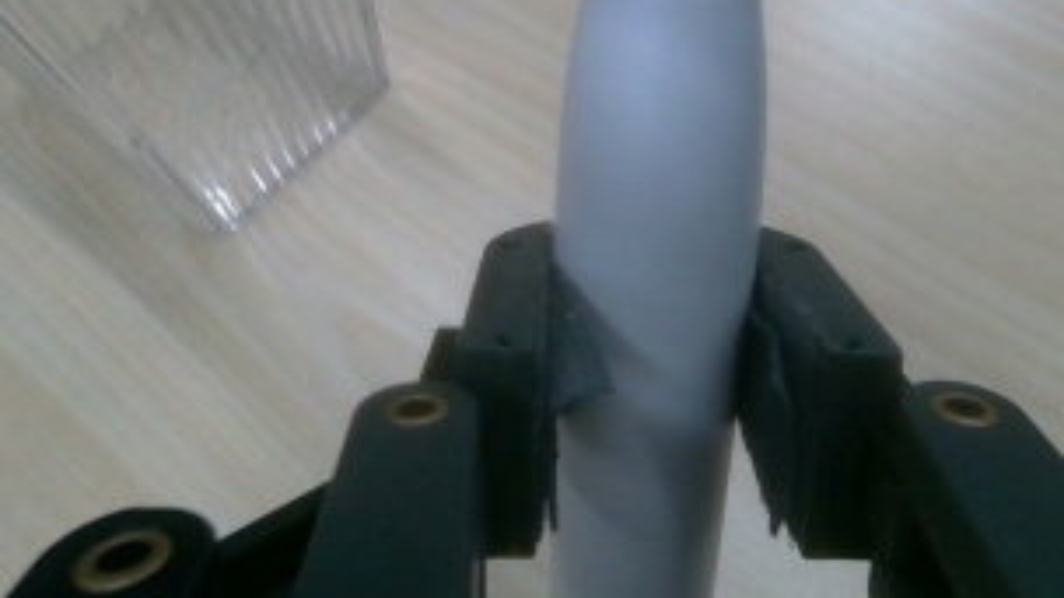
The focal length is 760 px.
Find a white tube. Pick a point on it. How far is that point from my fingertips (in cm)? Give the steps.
Where the fingertips would meet: at (632, 278), depth ≈ 11.2 cm
White tube: at (663, 103), depth ≈ 7.8 cm
Ahead = object depth - fingertip depth = 7.8 - 11.2 = -3.4 cm
Right of the fingertips ≈ 0.0 cm
Down from the fingertips ≈ -2.0 cm
Straight-line distance = sqrt(ahead^2 + right^2 + down^2) = sqrt((-3.4)^2 + 0.0^2 + (-2.0)^2) = 3.9 cm
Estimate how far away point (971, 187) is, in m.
0.25
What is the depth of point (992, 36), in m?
0.28
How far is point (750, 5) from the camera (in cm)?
8.0
